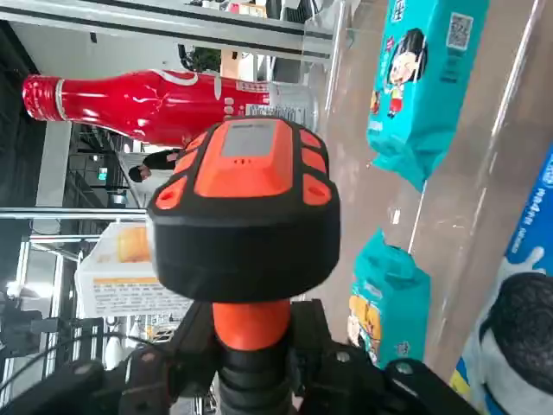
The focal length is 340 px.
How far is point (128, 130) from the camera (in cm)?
22.1
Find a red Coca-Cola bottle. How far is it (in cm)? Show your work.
Position in the image: (156, 107)
Edge pixels: (24, 99), (315, 117)
Apparent size = √((315 - 24)² + (117 - 99)²) = 292 px
True size ≈ 18.5 cm
Distance = focal length × true size / apparent size = 340 × 18.5 / 292 = 21.5 cm
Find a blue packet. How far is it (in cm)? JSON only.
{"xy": [430, 39], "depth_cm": 16.3}
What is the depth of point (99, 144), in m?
5.601
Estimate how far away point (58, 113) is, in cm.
21.1
